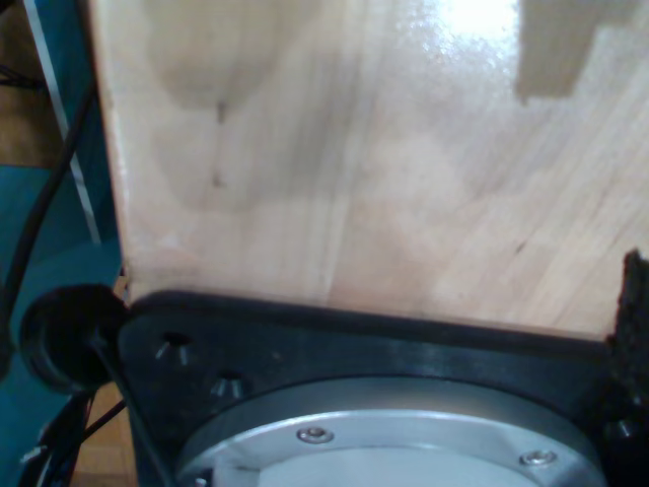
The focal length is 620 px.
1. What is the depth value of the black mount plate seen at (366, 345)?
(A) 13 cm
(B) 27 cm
(A) 13 cm
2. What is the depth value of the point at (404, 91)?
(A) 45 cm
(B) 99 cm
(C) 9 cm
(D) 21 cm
(C) 9 cm
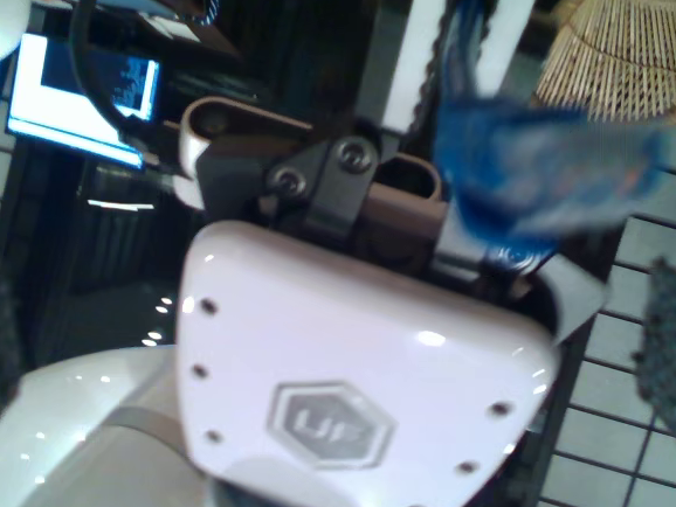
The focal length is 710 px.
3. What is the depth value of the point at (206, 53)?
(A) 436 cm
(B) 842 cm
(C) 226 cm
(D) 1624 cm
(C) 226 cm
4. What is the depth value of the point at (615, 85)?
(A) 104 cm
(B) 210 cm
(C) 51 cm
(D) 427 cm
(B) 210 cm
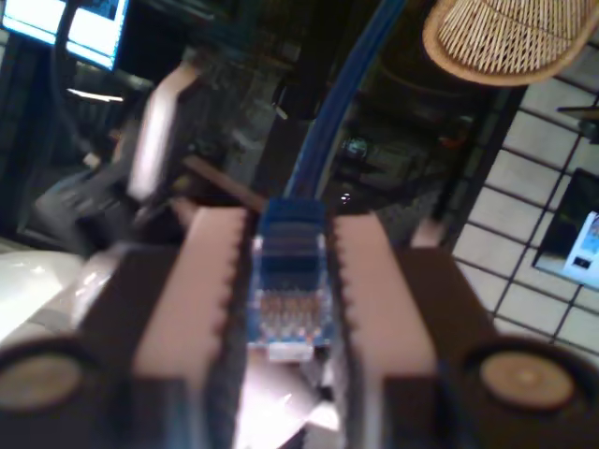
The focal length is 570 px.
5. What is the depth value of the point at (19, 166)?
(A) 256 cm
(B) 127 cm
(A) 256 cm
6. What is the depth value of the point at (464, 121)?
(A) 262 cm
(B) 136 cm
(A) 262 cm
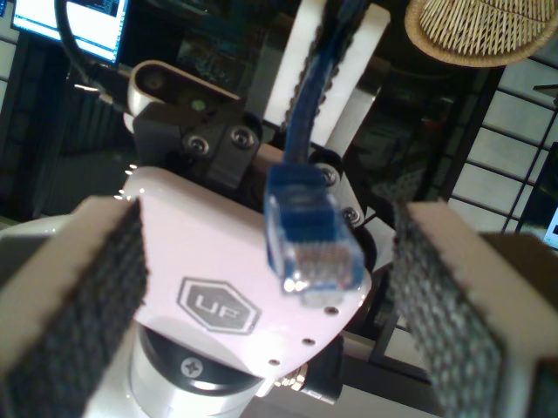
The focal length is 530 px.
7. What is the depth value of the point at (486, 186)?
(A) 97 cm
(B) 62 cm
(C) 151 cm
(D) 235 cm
(D) 235 cm
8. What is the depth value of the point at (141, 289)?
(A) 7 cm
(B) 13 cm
(B) 13 cm
